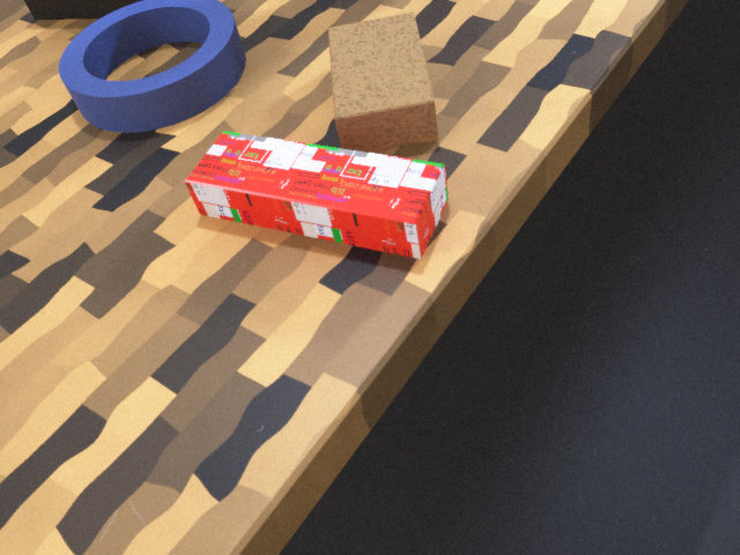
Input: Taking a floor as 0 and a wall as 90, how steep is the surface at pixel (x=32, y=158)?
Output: 0°
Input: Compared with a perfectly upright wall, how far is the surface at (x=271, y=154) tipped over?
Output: 90°
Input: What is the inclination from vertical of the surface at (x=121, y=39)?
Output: 0°
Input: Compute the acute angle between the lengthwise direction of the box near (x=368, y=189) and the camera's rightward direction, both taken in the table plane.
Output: 22°
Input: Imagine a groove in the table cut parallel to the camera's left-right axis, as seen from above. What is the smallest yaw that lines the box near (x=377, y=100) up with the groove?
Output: 86°
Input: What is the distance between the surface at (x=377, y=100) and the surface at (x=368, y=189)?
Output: 0.06 m
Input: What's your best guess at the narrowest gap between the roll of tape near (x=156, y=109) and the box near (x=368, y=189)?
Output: 0.06 m
